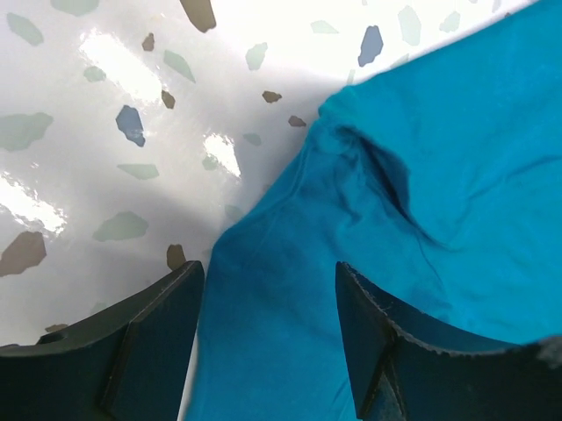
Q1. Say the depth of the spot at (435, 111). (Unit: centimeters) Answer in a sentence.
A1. The z-distance from the camera to the spot at (435, 111) is 18.7 centimeters.

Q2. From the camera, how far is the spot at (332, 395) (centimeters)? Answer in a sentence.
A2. Along the camera's viewing axis, the spot at (332, 395) is 19.0 centimeters out.

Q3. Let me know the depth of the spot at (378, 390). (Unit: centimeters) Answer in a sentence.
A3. The estimated depth of the spot at (378, 390) from the camera is 8.4 centimeters.

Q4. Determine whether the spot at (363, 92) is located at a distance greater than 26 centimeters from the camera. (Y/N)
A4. N

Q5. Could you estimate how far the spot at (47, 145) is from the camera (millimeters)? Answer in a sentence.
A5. The spot at (47, 145) has a depth from the camera of 124 millimeters.

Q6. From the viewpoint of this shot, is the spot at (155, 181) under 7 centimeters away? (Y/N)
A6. N

